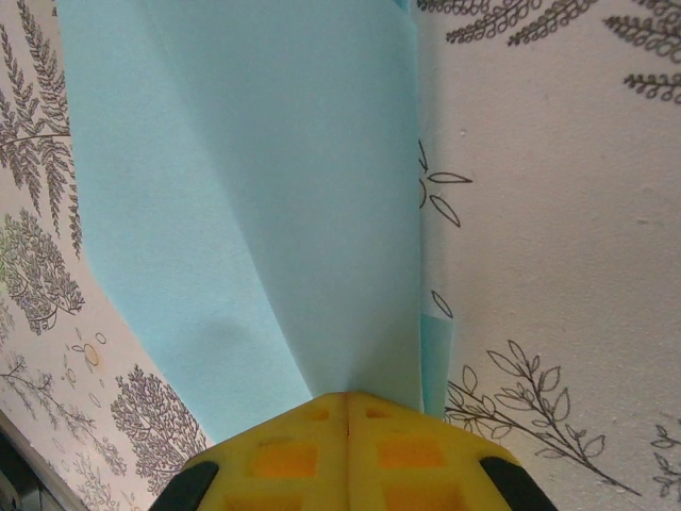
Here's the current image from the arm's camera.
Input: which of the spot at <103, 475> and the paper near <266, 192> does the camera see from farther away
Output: spot at <103, 475>
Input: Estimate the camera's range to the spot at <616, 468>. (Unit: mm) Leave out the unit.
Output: 67
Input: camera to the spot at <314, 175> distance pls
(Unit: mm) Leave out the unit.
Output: 80
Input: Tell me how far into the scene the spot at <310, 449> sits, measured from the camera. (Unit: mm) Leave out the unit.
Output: 69
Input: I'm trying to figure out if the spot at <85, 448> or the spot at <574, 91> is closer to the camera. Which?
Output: spot at <574, 91>
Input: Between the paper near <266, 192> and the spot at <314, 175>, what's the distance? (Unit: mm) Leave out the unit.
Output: 13
